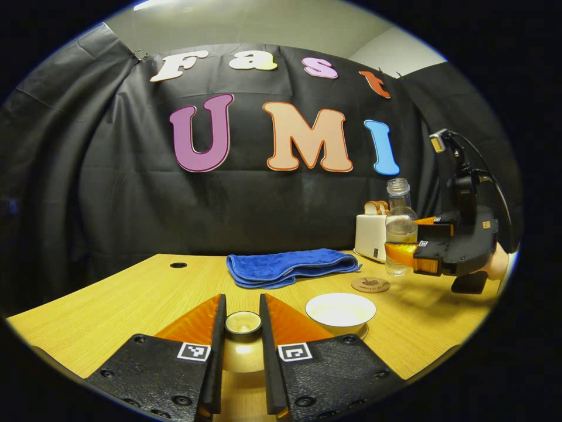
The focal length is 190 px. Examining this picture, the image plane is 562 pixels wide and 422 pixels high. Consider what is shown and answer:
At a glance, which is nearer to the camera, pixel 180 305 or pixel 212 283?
pixel 180 305

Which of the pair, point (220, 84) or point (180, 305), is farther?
point (220, 84)

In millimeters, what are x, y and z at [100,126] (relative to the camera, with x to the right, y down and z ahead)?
(-743, -438, 443)

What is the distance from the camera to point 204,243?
0.632 meters

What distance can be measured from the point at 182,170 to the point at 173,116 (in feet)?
0.922

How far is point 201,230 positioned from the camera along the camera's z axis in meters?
0.626

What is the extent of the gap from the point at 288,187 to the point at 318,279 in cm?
37.5

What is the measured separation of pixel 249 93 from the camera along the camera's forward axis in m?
0.640

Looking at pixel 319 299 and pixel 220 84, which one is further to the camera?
pixel 220 84

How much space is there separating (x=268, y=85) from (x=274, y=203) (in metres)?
0.597

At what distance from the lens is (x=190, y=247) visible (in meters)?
0.623

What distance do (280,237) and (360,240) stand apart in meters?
0.316

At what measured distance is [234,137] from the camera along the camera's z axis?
627 mm

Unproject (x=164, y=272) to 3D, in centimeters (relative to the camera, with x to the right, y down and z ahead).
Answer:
(-31.5, 19.7, 42.1)

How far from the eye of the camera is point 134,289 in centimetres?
27.7

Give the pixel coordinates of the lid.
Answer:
[242, 322]

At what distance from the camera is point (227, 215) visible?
0.639 m

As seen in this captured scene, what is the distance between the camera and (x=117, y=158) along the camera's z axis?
496 mm
